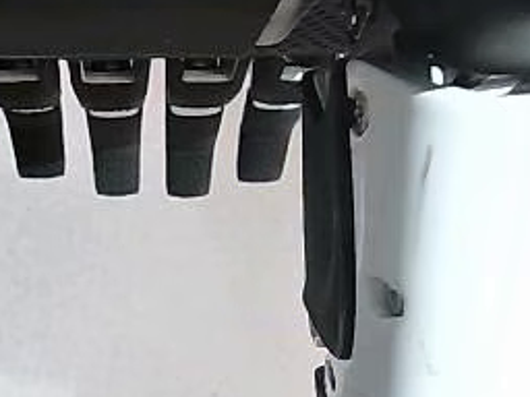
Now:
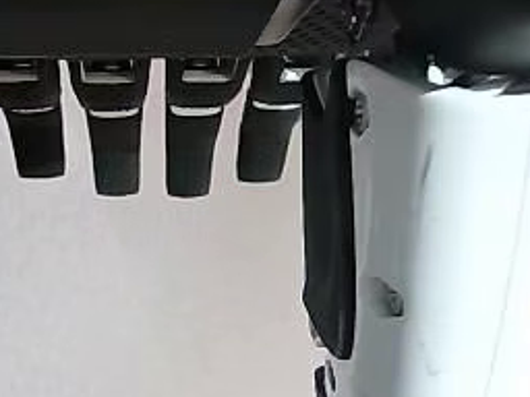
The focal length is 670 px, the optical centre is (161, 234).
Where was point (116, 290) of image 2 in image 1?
[199, 262]
